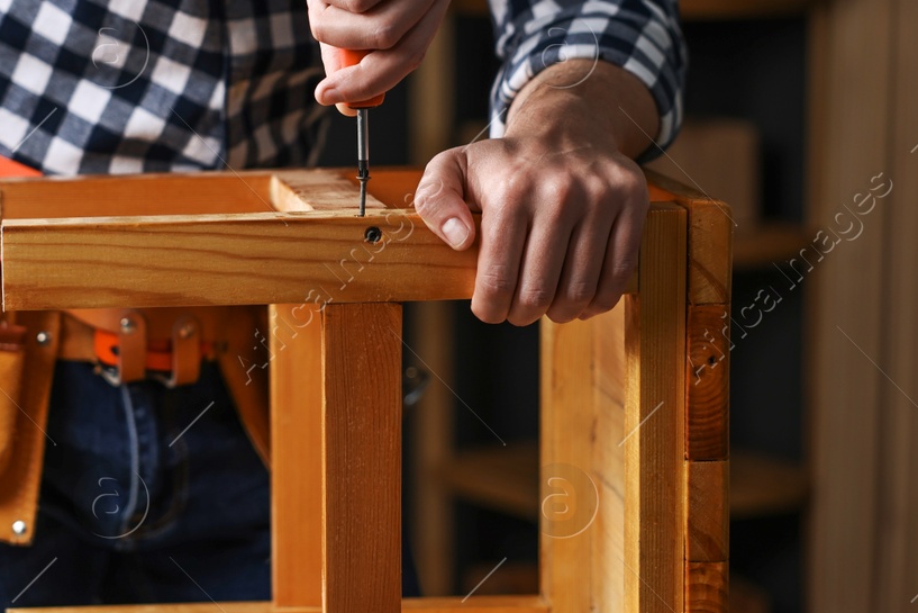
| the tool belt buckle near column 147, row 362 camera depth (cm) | 170.6 |
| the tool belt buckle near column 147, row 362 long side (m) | 0.072 |
